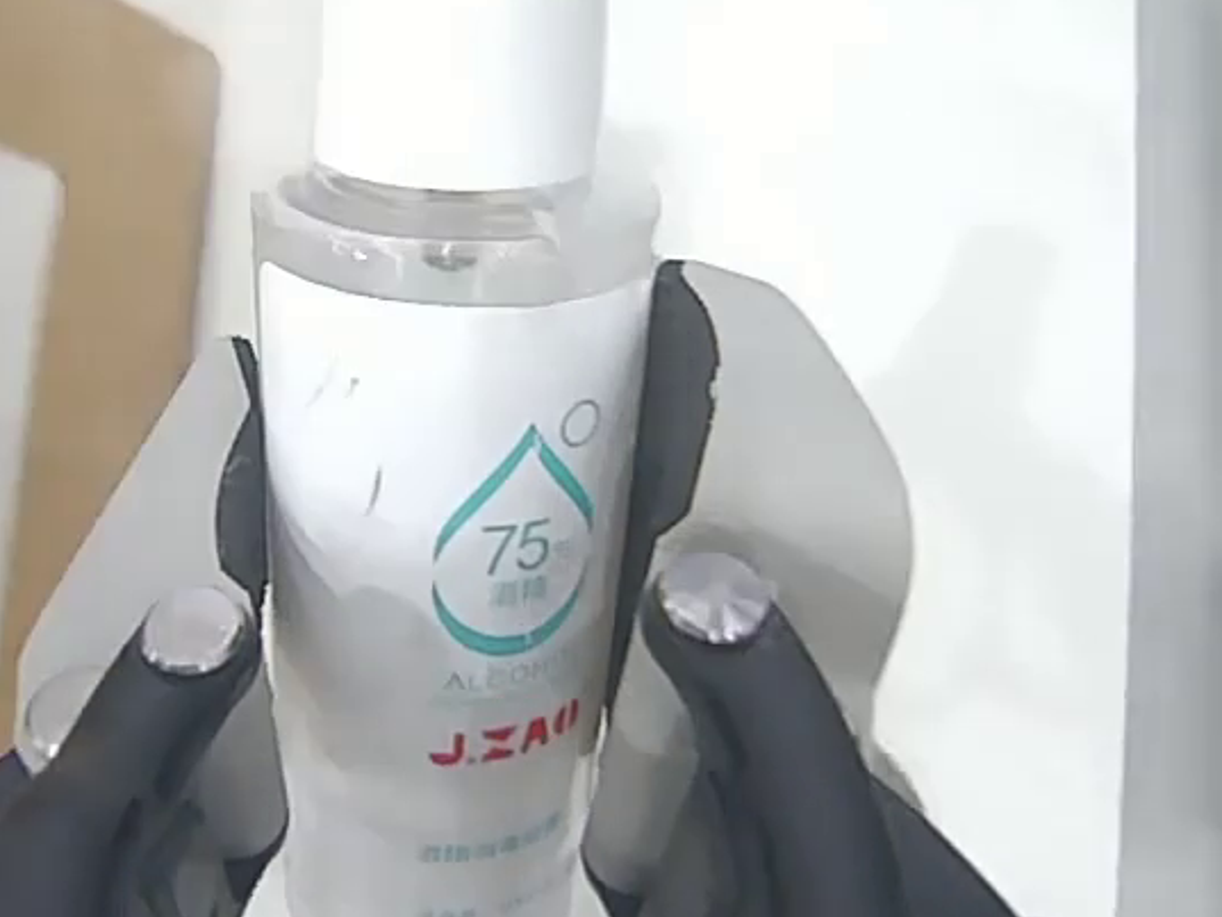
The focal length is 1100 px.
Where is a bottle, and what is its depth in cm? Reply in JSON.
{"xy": [449, 278], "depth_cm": 9.0}
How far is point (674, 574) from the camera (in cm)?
8.6
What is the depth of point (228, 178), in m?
0.34
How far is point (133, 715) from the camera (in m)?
0.08
